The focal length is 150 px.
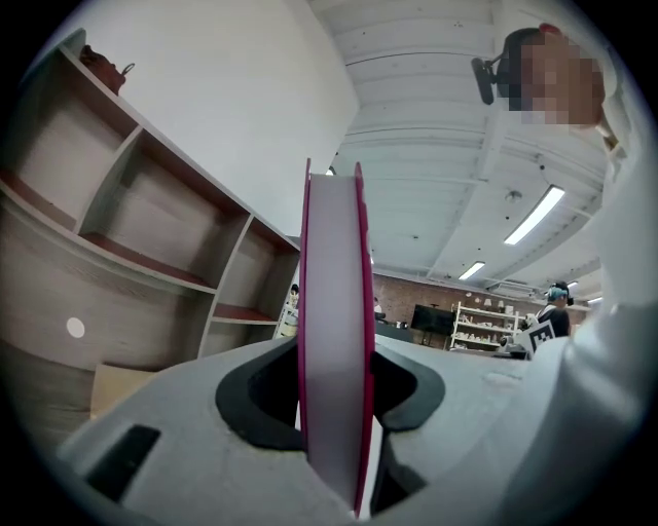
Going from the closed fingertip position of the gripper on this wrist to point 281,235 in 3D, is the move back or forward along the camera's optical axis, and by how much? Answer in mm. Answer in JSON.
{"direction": "forward", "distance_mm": 359}

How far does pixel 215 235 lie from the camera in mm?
391

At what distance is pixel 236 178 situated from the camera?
1.395 ft

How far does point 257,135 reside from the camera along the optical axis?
1.428 feet

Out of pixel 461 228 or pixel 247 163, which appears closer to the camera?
pixel 247 163

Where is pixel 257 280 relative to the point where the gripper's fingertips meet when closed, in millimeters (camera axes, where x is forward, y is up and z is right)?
(458, -30, -286)

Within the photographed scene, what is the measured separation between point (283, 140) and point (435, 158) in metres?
1.743

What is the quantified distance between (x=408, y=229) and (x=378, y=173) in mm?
1485

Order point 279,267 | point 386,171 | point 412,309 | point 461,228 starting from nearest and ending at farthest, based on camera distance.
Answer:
1. point 279,267
2. point 386,171
3. point 461,228
4. point 412,309

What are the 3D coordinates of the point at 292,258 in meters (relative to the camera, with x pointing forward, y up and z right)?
(0.582, 0.005, -0.139)

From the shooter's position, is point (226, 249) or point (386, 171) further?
point (386, 171)

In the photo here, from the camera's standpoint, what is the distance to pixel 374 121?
122.9 cm

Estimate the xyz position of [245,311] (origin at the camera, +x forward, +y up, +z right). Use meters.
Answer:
(0.468, -0.175, -0.280)

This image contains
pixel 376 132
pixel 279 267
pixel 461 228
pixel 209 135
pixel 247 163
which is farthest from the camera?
pixel 461 228

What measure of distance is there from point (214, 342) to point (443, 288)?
5729 mm

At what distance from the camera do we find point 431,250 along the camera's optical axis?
3279 millimetres

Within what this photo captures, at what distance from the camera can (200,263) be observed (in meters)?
0.367

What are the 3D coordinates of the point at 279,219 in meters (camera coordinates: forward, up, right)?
(0.632, 0.173, -0.212)

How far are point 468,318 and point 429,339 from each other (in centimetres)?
131.9

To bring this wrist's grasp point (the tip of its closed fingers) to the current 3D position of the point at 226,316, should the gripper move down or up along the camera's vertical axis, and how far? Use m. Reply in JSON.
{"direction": "down", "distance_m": 0.099}

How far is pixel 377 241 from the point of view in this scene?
3853 mm

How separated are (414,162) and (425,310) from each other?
13.430ft

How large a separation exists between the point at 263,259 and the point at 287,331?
8.561 feet

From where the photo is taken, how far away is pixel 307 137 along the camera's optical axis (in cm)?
65.9

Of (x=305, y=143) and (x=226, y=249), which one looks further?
(x=305, y=143)

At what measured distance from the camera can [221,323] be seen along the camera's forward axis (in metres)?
0.438

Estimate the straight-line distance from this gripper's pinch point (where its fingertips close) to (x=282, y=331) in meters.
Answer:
3.101
